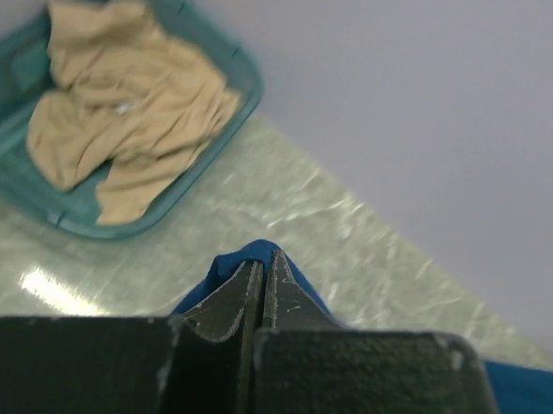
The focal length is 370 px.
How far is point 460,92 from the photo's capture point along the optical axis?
45.5 centimetres

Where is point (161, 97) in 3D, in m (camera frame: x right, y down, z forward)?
(-0.161, -0.153, 0.517)

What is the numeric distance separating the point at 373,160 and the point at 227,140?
24.7 cm

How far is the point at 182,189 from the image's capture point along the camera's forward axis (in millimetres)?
431

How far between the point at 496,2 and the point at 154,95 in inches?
16.67

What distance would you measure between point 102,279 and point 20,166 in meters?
0.17

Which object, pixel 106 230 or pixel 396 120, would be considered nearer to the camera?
pixel 106 230

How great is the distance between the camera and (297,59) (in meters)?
0.53

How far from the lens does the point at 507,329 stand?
72.8 cm

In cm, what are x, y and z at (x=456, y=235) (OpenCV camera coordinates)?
(31.4, 4.9, 62.9)

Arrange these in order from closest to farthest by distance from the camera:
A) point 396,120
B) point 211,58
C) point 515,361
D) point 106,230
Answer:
point 106,230
point 396,120
point 211,58
point 515,361

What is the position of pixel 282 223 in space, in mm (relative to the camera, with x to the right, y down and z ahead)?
(9, 27, 576)

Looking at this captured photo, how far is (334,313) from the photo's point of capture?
558 millimetres

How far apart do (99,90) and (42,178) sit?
0.14 meters

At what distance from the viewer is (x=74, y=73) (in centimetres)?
47.4

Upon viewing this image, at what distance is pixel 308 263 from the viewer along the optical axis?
0.57m

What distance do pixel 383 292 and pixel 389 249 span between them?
8.3 centimetres

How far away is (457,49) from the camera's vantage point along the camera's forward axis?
422 millimetres

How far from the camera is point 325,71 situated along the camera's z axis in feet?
1.71

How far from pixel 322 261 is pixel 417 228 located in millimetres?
204

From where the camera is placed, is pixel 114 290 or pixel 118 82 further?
pixel 118 82

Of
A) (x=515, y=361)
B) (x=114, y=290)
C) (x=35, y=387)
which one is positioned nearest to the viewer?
(x=35, y=387)

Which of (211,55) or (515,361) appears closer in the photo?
(211,55)
